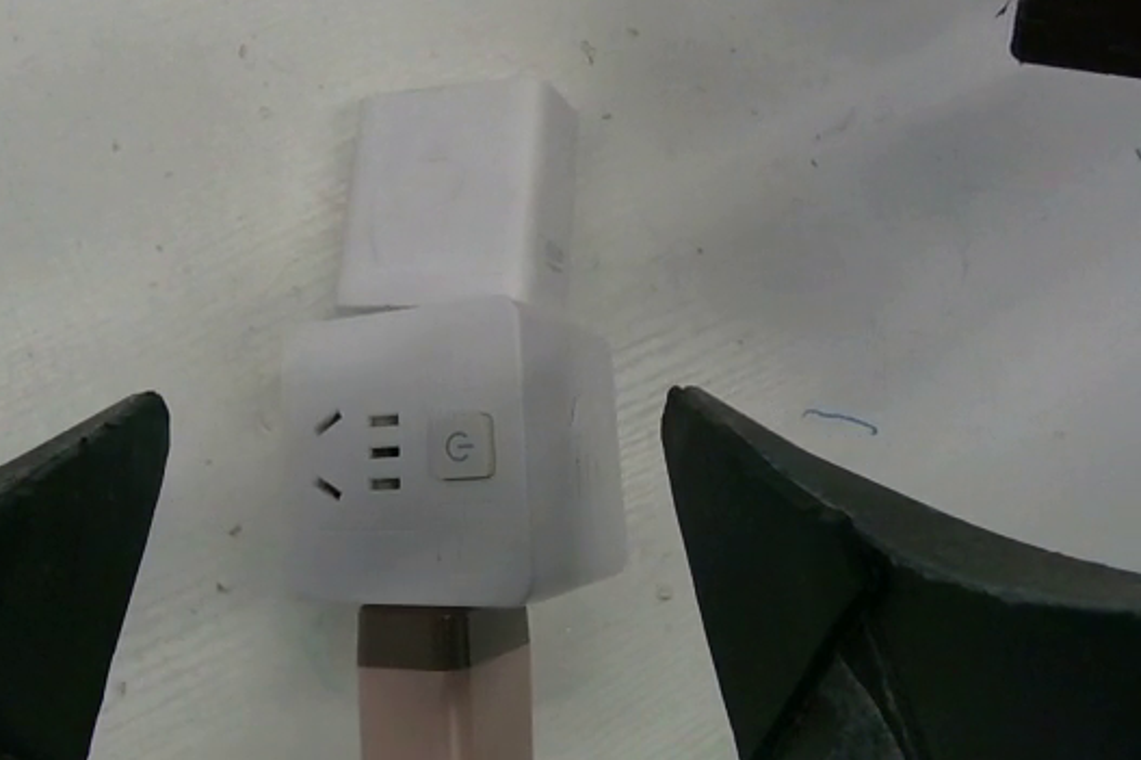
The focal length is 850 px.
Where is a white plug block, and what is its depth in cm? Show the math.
Location: (455, 195)
Edge pixels: (351, 193), (572, 193)
Span in the image = 572 − 351 = 221 px
Physical span ≈ 5.5 cm
Depth = focal length × physical span ÷ span in the image = 850 × 5.5 ÷ 221 = 21.2 cm
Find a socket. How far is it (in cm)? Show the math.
Location: (451, 464)
Edge pixels: (447, 303), (458, 604)
Span in the image = √((458 − 447)² + (604 − 303)²) = 301 px
Physical span ≈ 5.8 cm
Depth = focal length × physical span ÷ span in the image = 850 × 5.8 ÷ 301 = 16.4 cm
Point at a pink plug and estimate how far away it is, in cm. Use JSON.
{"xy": [447, 702], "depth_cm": 16.6}
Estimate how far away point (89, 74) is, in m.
0.23
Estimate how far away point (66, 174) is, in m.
0.23
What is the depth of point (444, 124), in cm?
20.5
